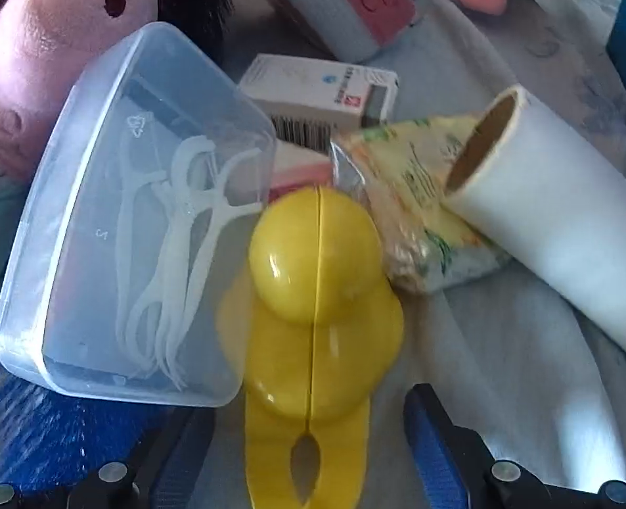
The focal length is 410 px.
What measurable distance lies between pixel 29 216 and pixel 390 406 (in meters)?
0.104

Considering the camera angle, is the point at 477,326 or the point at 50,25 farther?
the point at 477,326

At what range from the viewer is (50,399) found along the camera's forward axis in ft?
0.345

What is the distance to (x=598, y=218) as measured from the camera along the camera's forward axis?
9.6cm

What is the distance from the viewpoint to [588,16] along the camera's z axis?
0.237 m

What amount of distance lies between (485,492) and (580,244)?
0.246 ft

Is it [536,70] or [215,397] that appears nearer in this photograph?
[215,397]

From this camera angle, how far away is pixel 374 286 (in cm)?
9.8

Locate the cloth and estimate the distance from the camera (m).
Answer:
(514,428), 0.101 m

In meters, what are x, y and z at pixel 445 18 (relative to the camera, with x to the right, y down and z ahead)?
(0.076, -0.139, 0.199)

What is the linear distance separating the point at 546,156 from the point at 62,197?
11.5cm

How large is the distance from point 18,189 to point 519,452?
188mm

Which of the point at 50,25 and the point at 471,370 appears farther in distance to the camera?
the point at 471,370

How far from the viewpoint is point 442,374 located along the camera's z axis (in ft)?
0.358

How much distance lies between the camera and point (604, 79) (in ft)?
0.630

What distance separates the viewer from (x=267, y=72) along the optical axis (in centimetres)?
14.9

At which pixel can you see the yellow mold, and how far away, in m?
(318,310), 0.092 m

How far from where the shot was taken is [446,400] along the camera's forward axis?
10.6 cm

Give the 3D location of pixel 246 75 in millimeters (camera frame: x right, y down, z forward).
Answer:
(-26, -72, 150)

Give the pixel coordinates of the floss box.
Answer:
(133, 231)
